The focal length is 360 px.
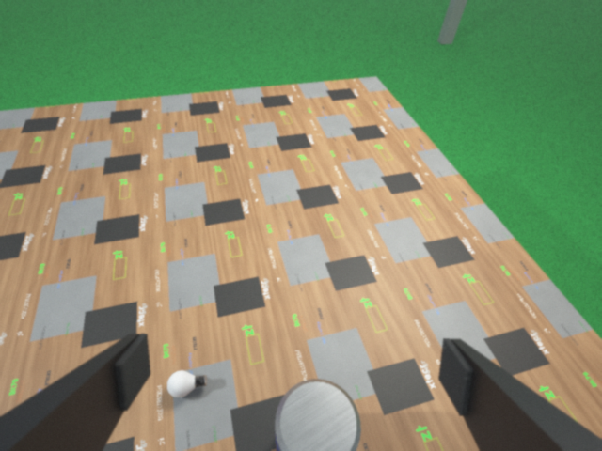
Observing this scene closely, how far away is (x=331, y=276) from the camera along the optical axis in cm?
50.1

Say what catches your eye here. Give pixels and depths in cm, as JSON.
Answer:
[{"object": "can", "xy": [317, 418], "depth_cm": 27.1}, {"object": "bulb", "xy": [184, 383], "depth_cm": 37.6}]

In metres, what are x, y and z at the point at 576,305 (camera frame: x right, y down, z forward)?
(0.943, 0.276, 1.219)

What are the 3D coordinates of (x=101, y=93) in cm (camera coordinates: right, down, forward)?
(-111.6, -73.8, 198.4)

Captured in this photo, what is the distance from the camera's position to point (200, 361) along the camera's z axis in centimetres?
41.5

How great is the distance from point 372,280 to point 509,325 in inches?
7.23

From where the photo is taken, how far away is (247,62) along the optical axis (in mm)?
2320

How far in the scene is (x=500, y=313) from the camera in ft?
1.559

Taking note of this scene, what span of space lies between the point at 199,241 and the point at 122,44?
8.174 feet

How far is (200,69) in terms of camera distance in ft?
7.316

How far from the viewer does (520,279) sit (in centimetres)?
51.3

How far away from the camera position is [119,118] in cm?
73.3

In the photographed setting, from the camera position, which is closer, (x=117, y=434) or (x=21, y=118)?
(x=117, y=434)

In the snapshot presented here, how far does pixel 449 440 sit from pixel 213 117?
2.235 ft

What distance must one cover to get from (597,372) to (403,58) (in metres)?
2.465

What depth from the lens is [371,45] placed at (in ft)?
8.499

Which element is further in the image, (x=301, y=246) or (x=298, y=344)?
(x=301, y=246)
